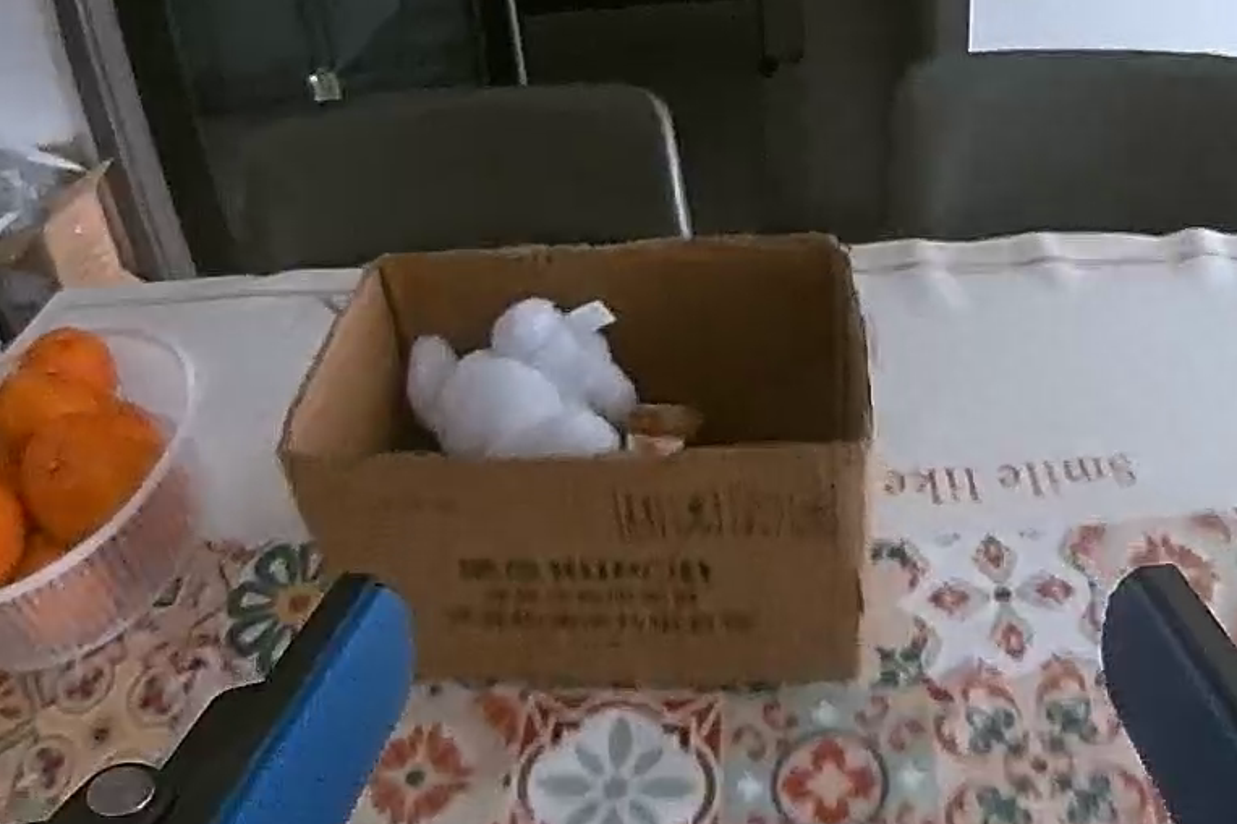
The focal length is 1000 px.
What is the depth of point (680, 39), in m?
3.171
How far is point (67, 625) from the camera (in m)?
0.417
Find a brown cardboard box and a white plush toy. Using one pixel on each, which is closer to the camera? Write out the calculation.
Brown cardboard box: at (606, 569), depth ≈ 37.8 cm
White plush toy: at (514, 399), depth ≈ 41.9 cm
Compare the depths: 37.8 < 41.9
Answer: brown cardboard box
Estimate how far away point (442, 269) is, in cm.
46.7
